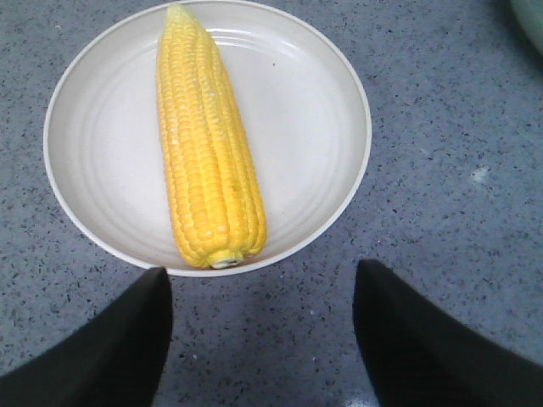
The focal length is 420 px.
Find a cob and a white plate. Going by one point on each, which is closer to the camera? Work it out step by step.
Cob: at (217, 216), depth ~ 20.0 cm
White plate: at (302, 101), depth ~ 28.4 cm
Compare the depths: 20.0 < 28.4
Closer to the camera: cob
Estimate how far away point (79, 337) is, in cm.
8.1
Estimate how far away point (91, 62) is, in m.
0.274
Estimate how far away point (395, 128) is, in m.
0.284
